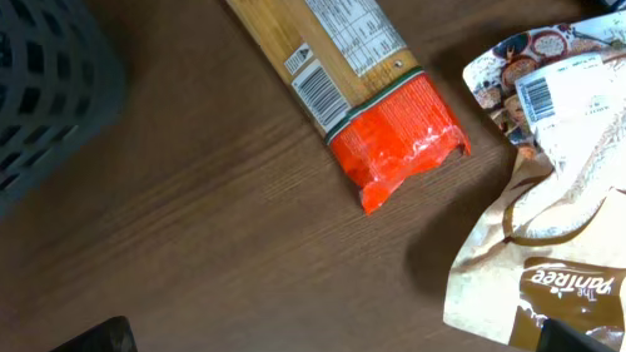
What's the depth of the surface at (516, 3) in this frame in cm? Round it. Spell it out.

Twenty-seven centimetres

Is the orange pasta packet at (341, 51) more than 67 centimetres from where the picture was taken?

No

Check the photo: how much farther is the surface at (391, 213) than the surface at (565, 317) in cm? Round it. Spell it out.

Six centimetres

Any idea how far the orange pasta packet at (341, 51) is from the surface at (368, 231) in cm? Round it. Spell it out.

Thirteen centimetres

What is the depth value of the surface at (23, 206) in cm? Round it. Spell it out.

Forty-one centimetres

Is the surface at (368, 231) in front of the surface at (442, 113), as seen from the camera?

No

